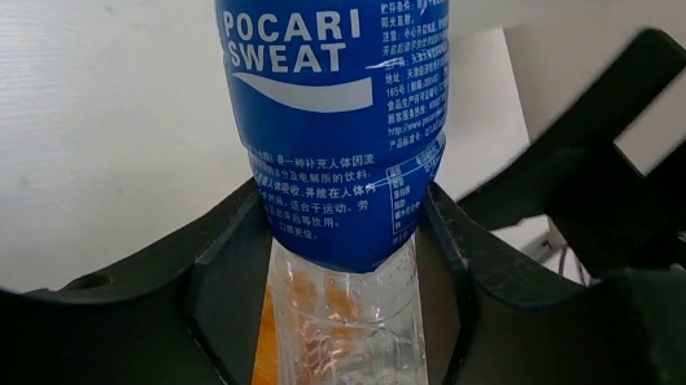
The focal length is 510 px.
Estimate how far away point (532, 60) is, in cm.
75.3
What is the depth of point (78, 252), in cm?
29.0
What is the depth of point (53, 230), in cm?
28.3
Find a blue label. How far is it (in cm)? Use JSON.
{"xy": [336, 66], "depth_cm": 11.0}
